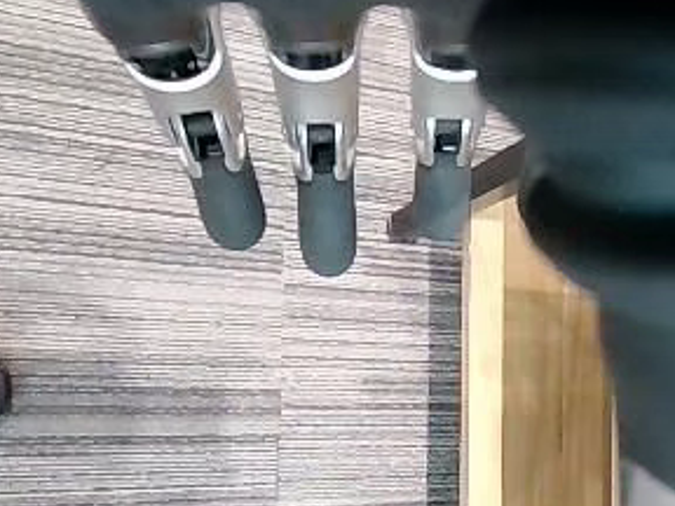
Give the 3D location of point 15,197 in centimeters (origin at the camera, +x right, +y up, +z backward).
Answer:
(-23.2, 3.7, -53.2)

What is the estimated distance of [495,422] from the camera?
0.529 meters

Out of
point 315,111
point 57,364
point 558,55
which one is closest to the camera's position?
point 558,55

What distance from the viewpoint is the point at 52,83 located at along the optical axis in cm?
55.6

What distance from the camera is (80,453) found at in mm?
516

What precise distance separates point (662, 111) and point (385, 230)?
0.581 metres

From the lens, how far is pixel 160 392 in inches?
21.41

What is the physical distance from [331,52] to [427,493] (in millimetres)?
559

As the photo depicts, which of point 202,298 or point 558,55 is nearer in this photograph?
point 558,55

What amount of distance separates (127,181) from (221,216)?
0.408 meters

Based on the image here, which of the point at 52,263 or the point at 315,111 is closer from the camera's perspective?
the point at 315,111

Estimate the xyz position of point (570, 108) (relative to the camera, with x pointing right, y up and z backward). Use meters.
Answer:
(0.020, 0.012, -0.063)

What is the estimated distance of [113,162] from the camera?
0.562 meters

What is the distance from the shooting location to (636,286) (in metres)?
0.067

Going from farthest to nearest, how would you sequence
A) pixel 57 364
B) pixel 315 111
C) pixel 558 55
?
pixel 57 364 → pixel 315 111 → pixel 558 55

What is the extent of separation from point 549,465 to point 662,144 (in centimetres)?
52.4

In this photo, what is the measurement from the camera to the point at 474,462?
522 millimetres

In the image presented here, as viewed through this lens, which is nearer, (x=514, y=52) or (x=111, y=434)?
(x=514, y=52)

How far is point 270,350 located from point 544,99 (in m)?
0.531

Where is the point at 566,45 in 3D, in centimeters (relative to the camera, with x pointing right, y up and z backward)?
(1.9, 1.7, -6.2)

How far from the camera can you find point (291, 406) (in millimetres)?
581

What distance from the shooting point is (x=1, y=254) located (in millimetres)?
521

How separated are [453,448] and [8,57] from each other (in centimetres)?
47.5
